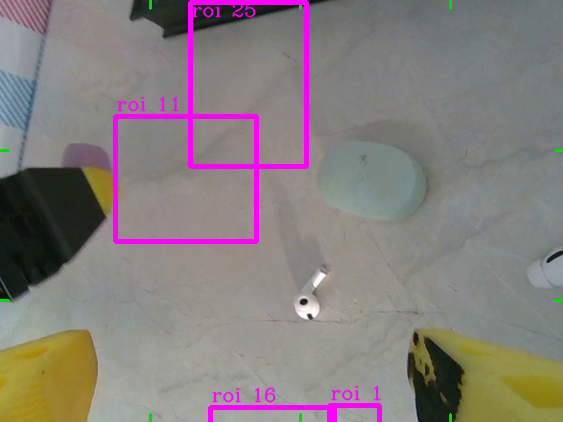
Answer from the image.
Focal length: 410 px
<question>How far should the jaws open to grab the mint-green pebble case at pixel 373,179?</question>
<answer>I'd estimate 4.0 cm.</answer>
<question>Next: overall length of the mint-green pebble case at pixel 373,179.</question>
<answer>I make the mint-green pebble case at pixel 373,179 about 6.1 cm.</answer>
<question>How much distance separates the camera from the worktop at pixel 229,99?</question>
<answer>Somewhere near 34.6 cm.</answer>
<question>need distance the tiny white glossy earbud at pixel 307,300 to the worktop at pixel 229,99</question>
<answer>Estimated: 18.1 cm.</answer>
